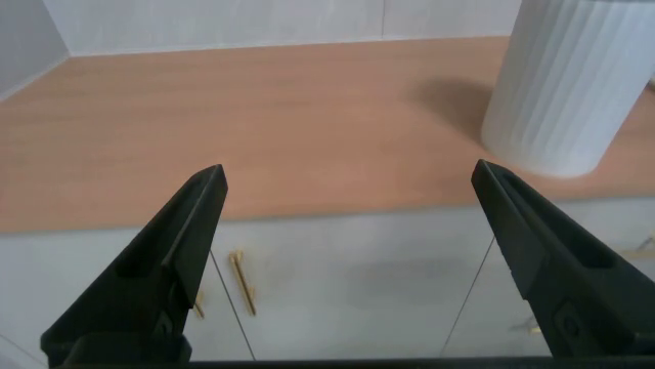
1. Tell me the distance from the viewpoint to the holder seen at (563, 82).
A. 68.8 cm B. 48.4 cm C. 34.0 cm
C.
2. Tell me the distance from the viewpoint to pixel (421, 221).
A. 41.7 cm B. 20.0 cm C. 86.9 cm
A.
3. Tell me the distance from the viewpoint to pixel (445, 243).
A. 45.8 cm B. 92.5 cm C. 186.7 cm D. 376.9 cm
A.
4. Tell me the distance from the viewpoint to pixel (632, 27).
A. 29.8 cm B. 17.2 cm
A.
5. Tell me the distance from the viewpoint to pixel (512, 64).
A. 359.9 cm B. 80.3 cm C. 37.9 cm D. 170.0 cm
C.
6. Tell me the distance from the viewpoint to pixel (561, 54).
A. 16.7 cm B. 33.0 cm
B.
